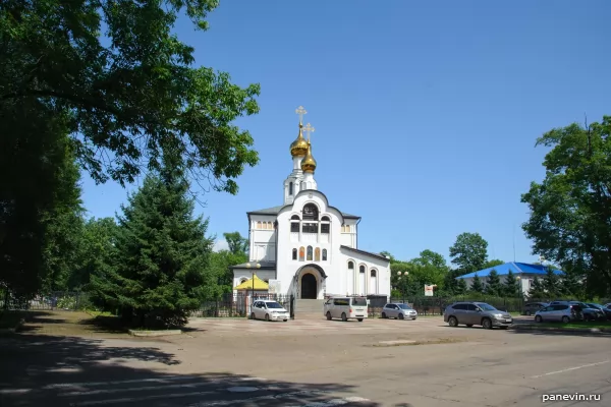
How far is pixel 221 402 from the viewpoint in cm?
785

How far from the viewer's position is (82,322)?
26.4m

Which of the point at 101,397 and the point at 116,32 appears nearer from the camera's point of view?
the point at 101,397

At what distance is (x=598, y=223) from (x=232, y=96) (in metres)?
25.2

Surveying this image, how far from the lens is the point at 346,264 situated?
57594mm

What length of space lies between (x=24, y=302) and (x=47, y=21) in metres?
10.9

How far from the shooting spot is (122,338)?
1853 centimetres

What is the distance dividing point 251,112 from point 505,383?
8.37m

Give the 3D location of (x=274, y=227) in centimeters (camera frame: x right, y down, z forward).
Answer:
(-397, 306, 6284)

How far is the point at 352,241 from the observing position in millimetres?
64750

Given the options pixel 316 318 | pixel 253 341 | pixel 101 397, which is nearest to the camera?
pixel 101 397

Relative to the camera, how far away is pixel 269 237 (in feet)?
212

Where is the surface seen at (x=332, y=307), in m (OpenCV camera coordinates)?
(2.11, 8.18, 38.56)

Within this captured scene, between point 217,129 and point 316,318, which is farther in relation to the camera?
point 316,318

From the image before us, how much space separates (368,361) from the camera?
13492 millimetres

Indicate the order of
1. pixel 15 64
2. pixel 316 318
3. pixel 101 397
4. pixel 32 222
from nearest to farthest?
pixel 101 397 < pixel 15 64 < pixel 32 222 < pixel 316 318

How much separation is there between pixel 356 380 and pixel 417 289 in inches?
2808

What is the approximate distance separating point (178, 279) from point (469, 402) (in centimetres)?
1563

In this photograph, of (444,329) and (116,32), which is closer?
(116,32)

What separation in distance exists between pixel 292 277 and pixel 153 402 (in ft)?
156

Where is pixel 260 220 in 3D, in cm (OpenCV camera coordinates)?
(-596, 221, 6475)

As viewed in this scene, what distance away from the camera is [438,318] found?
43.6 metres

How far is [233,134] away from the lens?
480 inches
